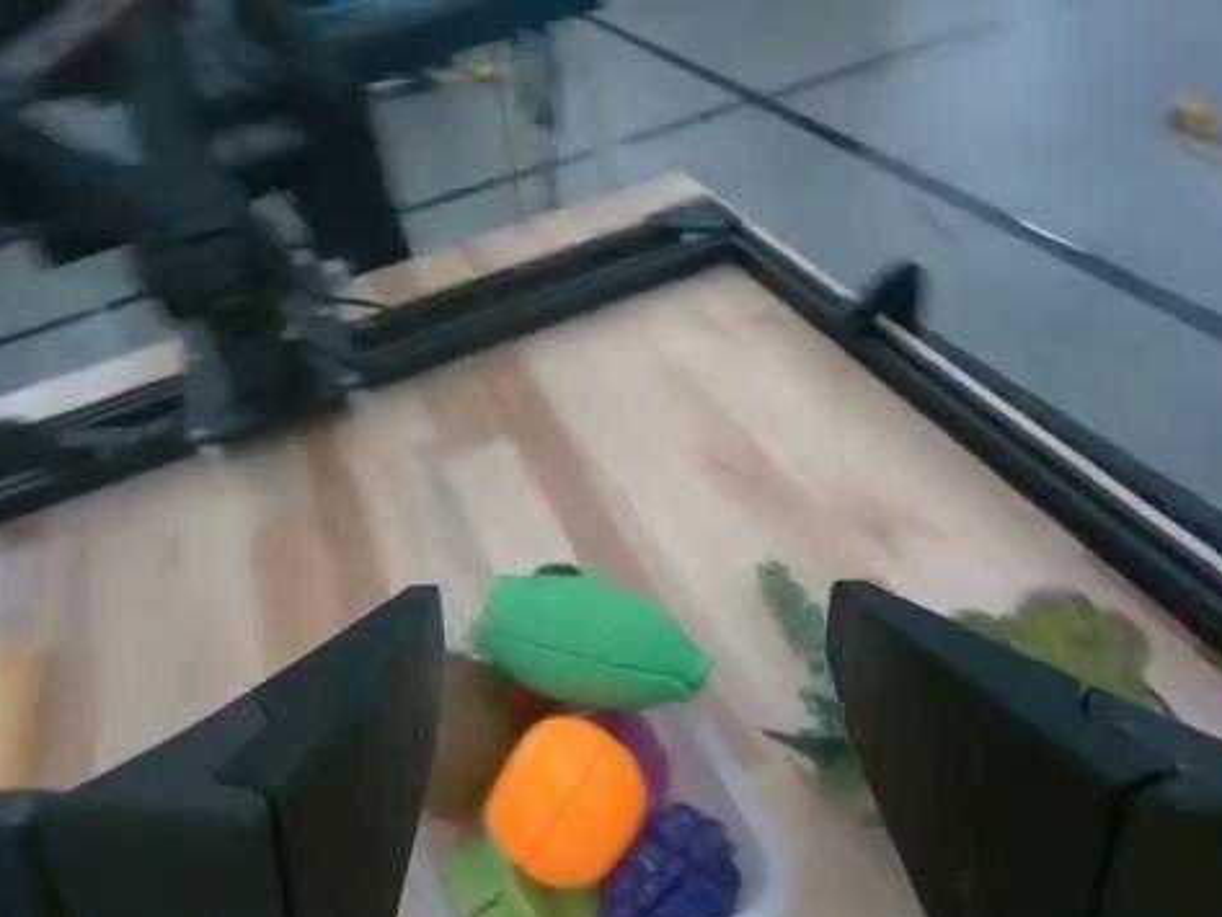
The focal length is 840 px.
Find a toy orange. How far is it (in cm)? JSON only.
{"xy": [569, 789], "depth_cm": 26.9}
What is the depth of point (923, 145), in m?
2.78
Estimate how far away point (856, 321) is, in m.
0.55
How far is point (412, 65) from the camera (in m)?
0.91
